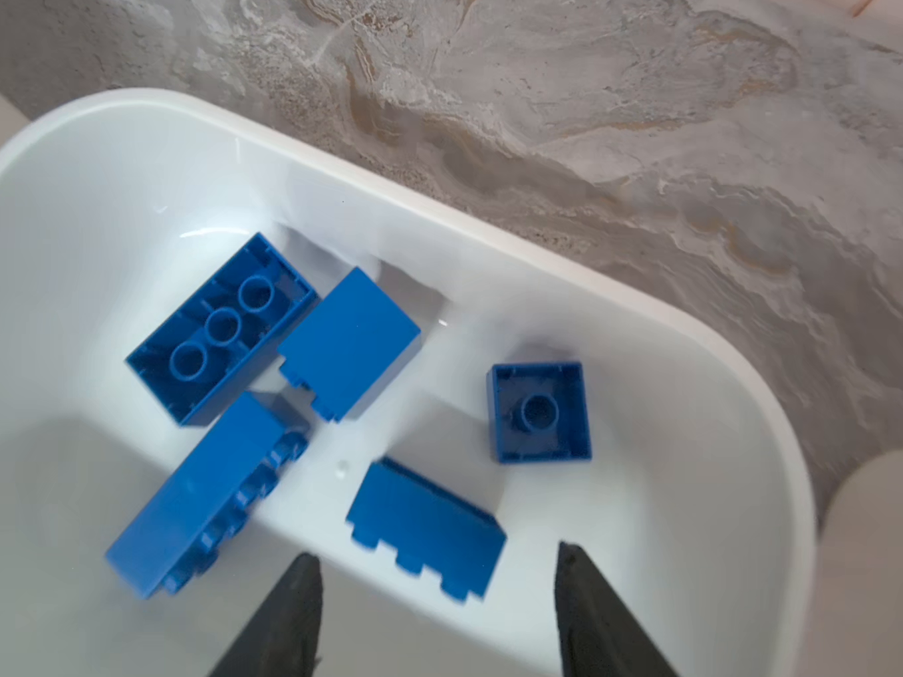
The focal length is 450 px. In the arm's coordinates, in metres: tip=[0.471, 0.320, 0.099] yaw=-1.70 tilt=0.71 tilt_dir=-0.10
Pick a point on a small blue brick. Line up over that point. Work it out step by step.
Small blue brick: at (442, 535)
Where the gripper would land: (430, 529)
Offset right in the picture ≈ 0.004 m
Offset up in the picture ≈ -0.001 m
Picture right, in the arm's axes = (cos(yaw), sin(yaw)) = (cos(-1.70), sin(-1.70)) = (-0.129, -0.992)
Picture up, in the arm's axes = (-sin(yaw), cos(yaw)) = (0.992, -0.129)
Move = offset right * picture right + offset up * picture up = 0.004 * (-0.129, -0.992) + (-0.001) * (0.992, -0.129) = (-0.002, -0.004) m
Goal = tip + move = (0.471, 0.320) + (-0.002, -0.004) = (0.469, 0.316) m
Distance to move = sqrt((-0.002)^2 + (-0.004)^2) = 0.004 m
Lined up before the move (within 0.02 m)? 0.004 < 0.02, so yes
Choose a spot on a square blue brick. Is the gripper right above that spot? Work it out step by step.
Square blue brick: at (358, 338)
Where the gripper would land: (430, 529)
Offset right in the picture ≈ -0.024 m
Offset up in the picture ≈ 0.057 m
Picture right, in the arm's axes = (cos(yaw), sin(yaw)) = (cos(-1.70), sin(-1.70)) = (-0.129, -0.992)
Picture up, in the arm's axes = (-sin(yaw), cos(yaw)) = (0.992, -0.129)
Move = offset right * picture right + offset up * picture up = -0.024 * (-0.129, -0.992) + 0.057 * (0.992, -0.129) = (0.060, 0.016) m
Goal = tip + move = (0.471, 0.320) + (0.060, 0.016) = (0.531, 0.336) m
Distance to move = sqrt(0.060^2 + 0.016^2) = 0.062 m
Lined up (within 0.02 m)? 0.062 >= 0.02, so no
